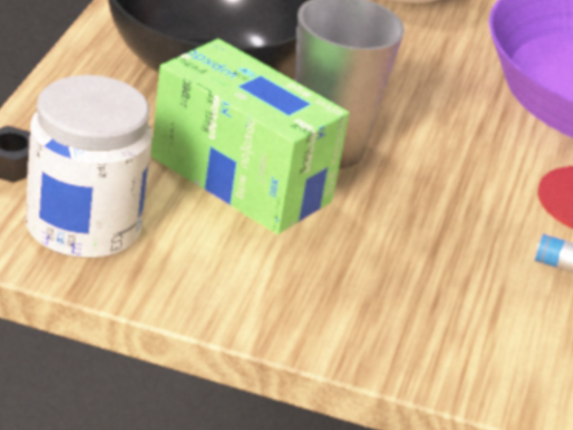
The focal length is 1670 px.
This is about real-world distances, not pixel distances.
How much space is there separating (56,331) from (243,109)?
0.20m

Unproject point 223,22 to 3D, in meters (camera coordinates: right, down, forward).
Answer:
(-0.053, -0.161, 1.397)

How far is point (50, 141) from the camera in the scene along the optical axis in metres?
1.08

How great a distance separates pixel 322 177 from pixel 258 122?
0.233ft

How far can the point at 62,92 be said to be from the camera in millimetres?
1104

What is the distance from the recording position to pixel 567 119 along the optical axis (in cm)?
133.2

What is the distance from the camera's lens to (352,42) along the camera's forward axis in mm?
1266

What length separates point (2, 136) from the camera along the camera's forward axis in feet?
3.95

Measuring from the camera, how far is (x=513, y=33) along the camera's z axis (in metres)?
1.44

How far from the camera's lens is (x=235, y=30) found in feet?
4.57

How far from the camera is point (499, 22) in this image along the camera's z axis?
4.655 ft

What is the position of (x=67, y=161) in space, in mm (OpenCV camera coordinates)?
(-141, -34, 1081)
